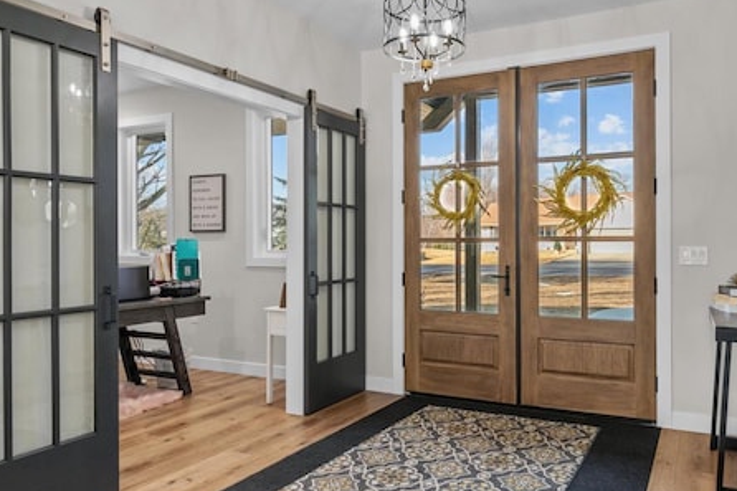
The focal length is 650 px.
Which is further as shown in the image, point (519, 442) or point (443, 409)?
point (443, 409)

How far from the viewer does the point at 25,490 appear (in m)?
2.67

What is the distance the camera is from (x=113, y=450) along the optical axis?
3.05m

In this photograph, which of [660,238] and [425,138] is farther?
[425,138]

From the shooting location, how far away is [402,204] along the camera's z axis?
15.9 ft

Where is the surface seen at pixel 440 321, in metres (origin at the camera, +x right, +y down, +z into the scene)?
(0.53, 0.56, 4.74)

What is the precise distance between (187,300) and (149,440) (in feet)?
4.07

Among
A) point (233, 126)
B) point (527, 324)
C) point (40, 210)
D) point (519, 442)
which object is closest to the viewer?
point (40, 210)

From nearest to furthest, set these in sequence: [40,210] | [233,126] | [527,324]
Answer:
1. [40,210]
2. [527,324]
3. [233,126]

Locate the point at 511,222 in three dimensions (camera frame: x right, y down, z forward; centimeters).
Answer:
(100, -16, 443)

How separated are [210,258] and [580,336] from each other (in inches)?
132

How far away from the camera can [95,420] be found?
297cm

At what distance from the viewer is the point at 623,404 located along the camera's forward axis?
4097 millimetres

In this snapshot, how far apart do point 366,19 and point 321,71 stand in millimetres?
498

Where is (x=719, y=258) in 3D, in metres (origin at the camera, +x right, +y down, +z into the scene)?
(2.13, 0.08, 3.78)

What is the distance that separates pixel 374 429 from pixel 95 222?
2076 millimetres

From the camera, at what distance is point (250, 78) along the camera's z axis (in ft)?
12.8

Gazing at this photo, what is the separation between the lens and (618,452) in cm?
355

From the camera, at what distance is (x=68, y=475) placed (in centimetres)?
284

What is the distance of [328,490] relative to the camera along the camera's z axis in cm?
308

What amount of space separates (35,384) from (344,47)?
3142 millimetres

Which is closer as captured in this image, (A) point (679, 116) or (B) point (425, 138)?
(A) point (679, 116)

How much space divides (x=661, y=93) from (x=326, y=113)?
7.34ft
